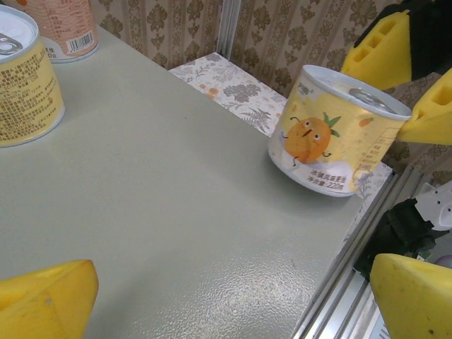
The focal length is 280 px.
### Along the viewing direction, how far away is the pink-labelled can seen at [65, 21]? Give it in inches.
about 9.2 in

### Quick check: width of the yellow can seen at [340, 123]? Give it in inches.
about 2.7 in

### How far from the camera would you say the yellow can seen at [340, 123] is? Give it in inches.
about 6.2 in

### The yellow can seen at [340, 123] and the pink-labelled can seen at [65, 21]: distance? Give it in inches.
about 9.5 in

